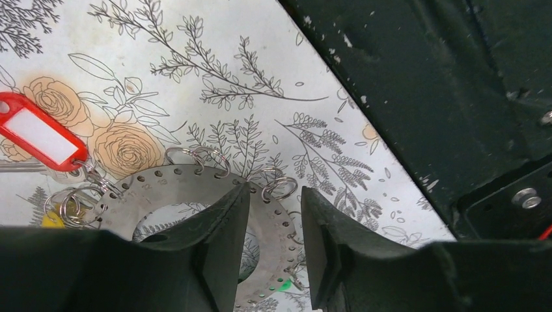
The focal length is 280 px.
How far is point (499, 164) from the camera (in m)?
0.175
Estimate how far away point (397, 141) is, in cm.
16.2
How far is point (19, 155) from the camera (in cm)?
15.4
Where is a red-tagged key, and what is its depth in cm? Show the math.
Position in the image: (29, 127)
Edge pixels: (25, 150), (50, 116)
Apparent span = √((50 - 25)² + (150 - 116)²) = 42 px
True span ≈ 2.3 cm
Distance from the camera = focal length · true span / apparent span = 280 · 2.3 / 42 = 15.3 cm
